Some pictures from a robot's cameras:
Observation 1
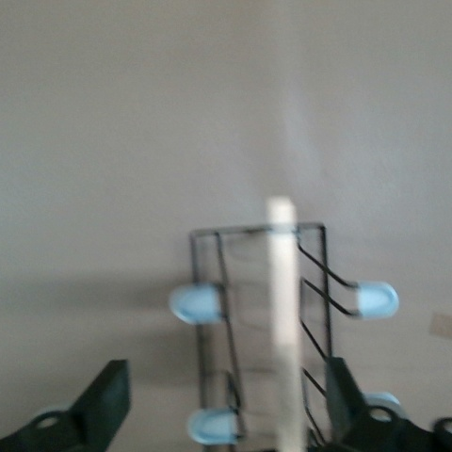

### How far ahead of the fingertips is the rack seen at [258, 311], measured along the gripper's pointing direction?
19.8 centimeters.

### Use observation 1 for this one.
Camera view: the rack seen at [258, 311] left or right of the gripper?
Right.

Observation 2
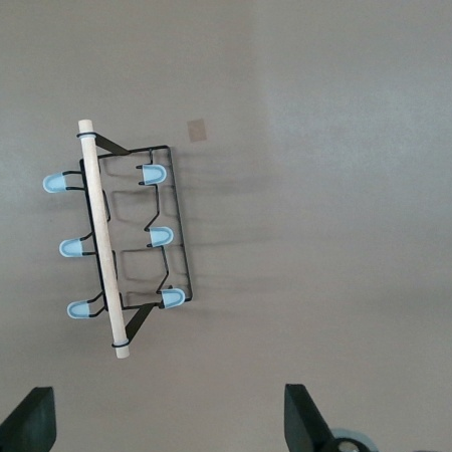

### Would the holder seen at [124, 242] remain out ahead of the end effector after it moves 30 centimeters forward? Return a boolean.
True

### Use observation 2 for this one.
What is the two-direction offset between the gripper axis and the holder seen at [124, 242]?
Left by 9.7 centimeters; up by 3.0 centimeters.

